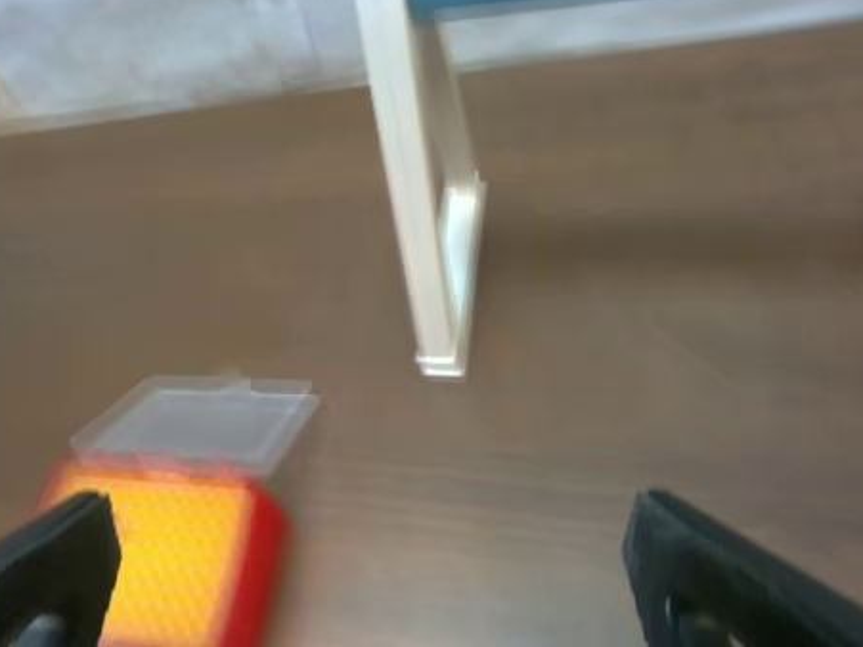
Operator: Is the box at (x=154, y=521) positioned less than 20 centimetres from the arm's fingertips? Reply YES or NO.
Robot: NO
